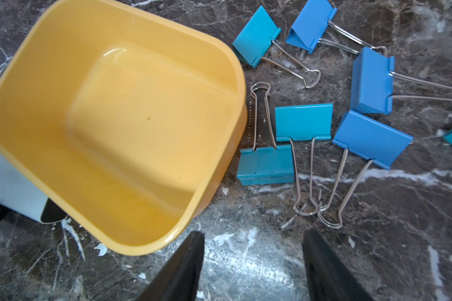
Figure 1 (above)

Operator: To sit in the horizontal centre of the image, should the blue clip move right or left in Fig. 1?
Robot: left
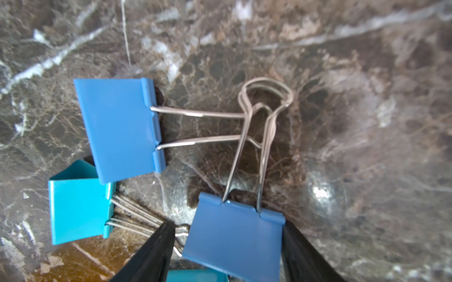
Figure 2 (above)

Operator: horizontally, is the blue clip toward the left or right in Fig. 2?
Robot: left
